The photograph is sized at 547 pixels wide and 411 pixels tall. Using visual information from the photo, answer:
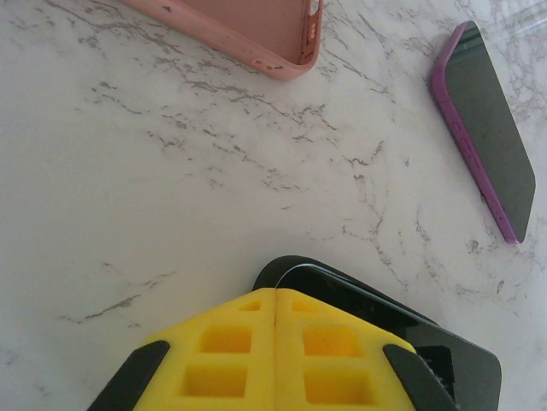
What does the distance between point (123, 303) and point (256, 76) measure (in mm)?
83

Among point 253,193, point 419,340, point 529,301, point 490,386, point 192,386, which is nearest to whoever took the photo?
point 192,386

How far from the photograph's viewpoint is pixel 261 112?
116mm

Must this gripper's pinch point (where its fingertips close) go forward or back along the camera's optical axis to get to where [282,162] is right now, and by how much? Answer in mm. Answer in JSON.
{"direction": "forward", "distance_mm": 24}

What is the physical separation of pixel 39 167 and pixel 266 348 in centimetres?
6.4

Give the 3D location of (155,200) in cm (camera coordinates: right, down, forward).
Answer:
(-3.2, -0.1, 9.1)

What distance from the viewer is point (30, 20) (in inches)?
3.05

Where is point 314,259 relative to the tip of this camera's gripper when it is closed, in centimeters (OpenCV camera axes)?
(1.3, -1.1, 2.0)

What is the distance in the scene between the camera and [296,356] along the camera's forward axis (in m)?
0.060

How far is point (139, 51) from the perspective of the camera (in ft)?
0.303

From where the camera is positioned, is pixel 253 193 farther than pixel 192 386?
Yes

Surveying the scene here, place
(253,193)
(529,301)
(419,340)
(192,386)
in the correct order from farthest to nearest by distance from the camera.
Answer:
(529,301) > (419,340) > (253,193) > (192,386)

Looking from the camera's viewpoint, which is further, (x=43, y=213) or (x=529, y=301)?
(x=529, y=301)

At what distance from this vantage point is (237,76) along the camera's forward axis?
111 mm

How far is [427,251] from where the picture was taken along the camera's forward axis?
0.565 feet

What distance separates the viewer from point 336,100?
140 millimetres

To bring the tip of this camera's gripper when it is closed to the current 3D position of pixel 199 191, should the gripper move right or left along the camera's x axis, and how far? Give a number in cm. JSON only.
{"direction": "left", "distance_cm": 2.3}

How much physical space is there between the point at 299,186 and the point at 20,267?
0.085 metres

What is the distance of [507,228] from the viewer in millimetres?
226

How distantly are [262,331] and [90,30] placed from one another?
0.280ft

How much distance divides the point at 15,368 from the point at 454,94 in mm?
216

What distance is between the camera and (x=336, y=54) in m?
0.143

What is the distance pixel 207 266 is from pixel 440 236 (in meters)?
0.138

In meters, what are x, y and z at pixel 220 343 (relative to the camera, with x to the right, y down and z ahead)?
(-0.011, 0.030, 0.073)

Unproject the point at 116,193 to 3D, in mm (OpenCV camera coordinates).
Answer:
(-40, -3, 85)

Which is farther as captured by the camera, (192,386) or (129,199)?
(129,199)

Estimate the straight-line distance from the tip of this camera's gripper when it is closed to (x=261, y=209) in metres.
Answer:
0.033
